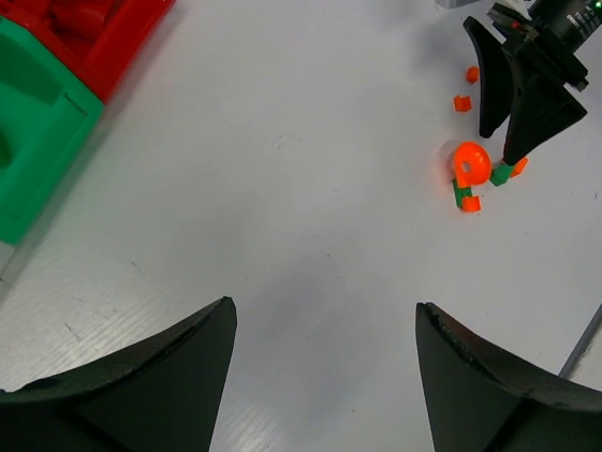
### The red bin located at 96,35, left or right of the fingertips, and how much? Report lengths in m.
left by 0.186 m

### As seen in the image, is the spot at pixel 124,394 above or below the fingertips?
below

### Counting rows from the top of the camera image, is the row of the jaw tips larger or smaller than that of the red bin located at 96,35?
larger

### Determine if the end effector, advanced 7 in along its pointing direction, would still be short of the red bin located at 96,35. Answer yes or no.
yes

